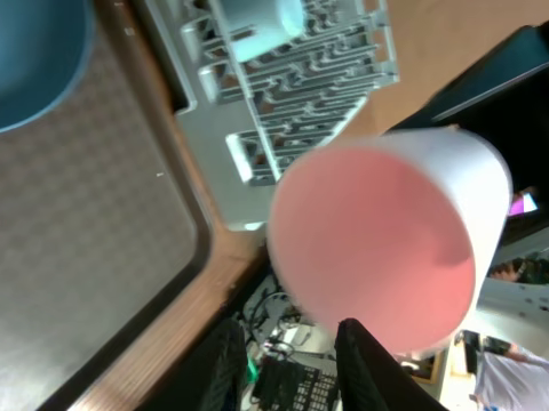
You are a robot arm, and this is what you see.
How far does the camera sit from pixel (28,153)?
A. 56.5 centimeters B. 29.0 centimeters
B

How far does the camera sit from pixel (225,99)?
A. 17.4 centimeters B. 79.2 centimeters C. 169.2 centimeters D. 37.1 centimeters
D

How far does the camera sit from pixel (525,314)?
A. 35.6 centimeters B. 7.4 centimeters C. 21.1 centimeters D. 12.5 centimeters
A

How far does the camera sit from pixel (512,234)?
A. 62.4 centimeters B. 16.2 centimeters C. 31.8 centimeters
B

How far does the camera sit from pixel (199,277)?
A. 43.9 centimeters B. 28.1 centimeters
A

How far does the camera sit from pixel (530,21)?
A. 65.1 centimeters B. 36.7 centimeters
A

